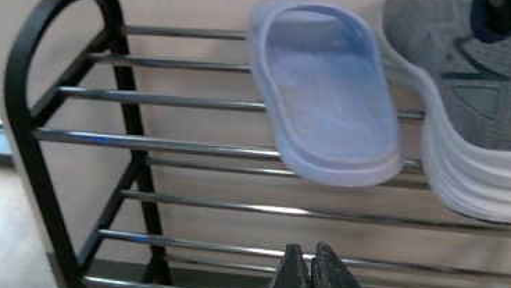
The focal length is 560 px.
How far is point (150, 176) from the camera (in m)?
0.653
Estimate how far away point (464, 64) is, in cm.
29.6
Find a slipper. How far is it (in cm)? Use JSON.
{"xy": [317, 73], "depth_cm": 41.7}
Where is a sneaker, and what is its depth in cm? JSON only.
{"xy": [493, 52], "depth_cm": 27.4}
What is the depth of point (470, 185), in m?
0.294
